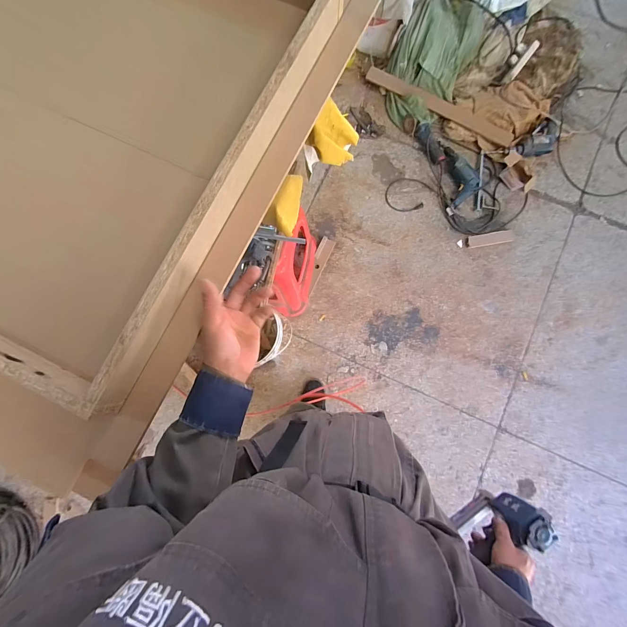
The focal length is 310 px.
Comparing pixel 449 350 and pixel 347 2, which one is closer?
pixel 347 2

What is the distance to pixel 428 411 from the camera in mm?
1439

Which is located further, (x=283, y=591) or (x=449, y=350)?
(x=449, y=350)

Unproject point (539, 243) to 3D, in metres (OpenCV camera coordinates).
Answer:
(1.141, -0.354, 1.563)

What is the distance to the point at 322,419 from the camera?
1.920 feet

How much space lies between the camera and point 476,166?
1.62m

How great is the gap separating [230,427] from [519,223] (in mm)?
1753

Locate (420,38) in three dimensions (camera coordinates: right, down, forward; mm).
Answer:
(526, -1353, 1523)

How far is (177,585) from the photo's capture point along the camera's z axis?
17.0 cm

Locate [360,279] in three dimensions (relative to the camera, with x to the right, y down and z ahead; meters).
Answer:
(0.232, -0.171, 1.547)

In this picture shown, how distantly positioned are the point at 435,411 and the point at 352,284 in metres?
0.71

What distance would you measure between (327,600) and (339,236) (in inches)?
58.54

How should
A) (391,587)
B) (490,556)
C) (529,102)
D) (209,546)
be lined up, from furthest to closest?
(529,102)
(490,556)
(391,587)
(209,546)

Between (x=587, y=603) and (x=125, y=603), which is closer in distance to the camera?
(x=125, y=603)

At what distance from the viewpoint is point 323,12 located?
44.6cm

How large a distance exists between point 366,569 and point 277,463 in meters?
0.22

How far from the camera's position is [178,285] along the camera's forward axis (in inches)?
15.79

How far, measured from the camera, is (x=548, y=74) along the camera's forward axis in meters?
1.59

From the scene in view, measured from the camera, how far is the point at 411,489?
427 mm

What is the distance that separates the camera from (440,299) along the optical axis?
5.003ft

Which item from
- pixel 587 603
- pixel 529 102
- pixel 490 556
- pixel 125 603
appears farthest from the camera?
pixel 529 102

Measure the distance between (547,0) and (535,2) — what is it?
52mm

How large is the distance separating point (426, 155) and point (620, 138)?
1.05 metres
